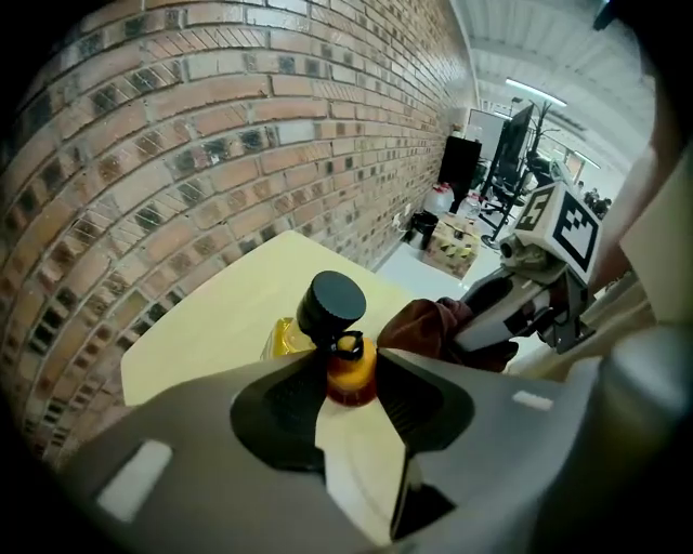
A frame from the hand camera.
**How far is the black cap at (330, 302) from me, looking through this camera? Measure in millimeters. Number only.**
81

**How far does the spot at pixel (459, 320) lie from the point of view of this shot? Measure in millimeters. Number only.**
141

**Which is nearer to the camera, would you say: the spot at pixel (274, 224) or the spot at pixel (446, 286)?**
spot at pixel (274, 224)

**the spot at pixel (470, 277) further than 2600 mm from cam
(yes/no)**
no

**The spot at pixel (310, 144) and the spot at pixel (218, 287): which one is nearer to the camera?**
spot at pixel (218, 287)

